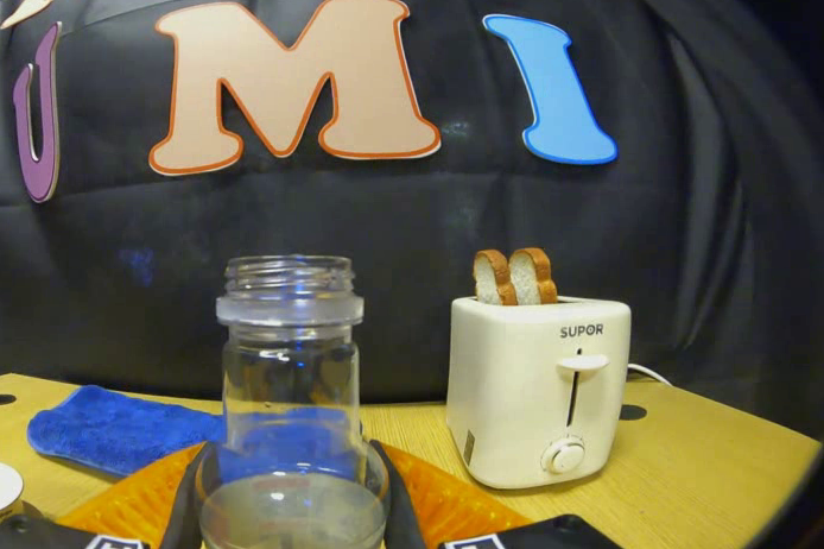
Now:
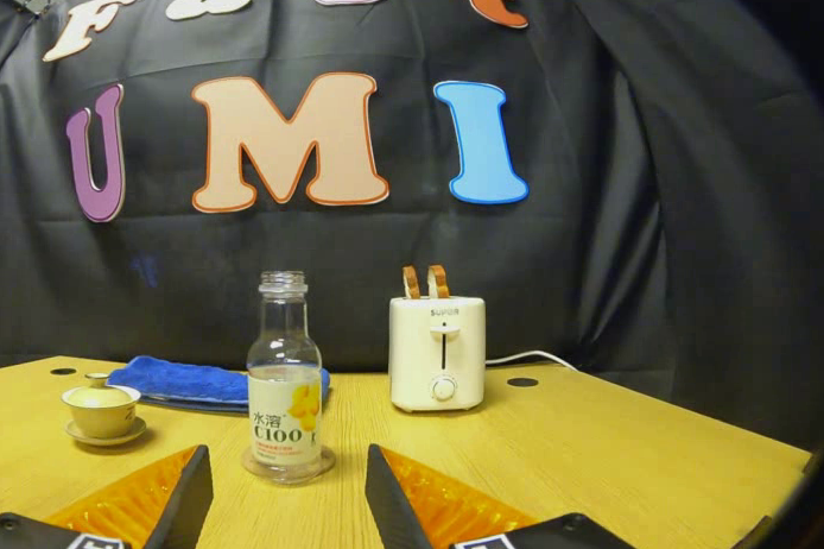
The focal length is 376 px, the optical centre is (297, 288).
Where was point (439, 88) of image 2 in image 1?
[490, 20]
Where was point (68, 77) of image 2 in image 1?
[22, 41]
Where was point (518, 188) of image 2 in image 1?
[606, 146]
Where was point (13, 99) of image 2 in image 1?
out of view
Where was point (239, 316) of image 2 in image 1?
hidden
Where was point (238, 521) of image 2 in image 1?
out of view
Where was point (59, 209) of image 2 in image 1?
[3, 192]
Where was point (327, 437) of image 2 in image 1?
hidden
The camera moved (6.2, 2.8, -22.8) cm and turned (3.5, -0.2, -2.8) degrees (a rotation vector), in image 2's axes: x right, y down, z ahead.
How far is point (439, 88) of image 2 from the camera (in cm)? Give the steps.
Same point in image 1: (490, 20)
Lens distortion: too large to triangulate
Estimated depth ≈ 69.2 cm
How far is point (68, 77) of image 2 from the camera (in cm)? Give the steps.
Same point in image 1: (22, 41)
Lens distortion: too large to triangulate
Estimated depth ≈ 77.6 cm
